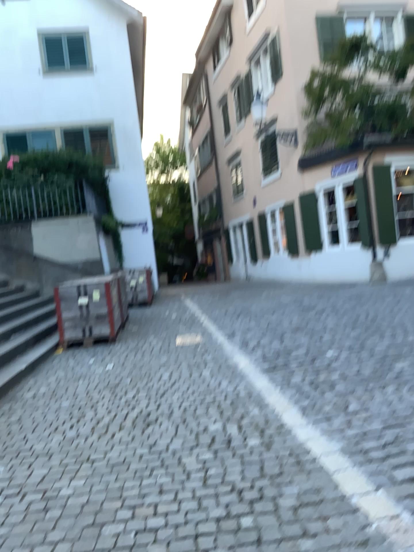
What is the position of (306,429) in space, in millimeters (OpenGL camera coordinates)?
(671, -1066, -3117)

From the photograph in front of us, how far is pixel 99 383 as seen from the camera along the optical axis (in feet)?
15.4

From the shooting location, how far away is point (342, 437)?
291 centimetres

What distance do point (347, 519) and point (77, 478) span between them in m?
1.54

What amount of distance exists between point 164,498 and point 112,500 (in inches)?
11.0

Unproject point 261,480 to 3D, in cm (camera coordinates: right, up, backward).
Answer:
(30, -114, -253)

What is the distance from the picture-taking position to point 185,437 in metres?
3.21

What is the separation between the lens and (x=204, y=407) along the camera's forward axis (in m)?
3.78

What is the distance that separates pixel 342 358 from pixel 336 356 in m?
0.11

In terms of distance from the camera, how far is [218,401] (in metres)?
3.90

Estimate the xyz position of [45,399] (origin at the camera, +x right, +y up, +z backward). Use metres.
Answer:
(-1.52, -1.22, -4.41)

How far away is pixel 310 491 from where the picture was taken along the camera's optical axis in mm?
2367

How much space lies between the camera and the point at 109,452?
3.07 meters

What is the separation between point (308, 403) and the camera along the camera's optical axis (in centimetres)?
357

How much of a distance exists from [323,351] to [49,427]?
2.79 metres

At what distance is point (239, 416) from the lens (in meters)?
3.51
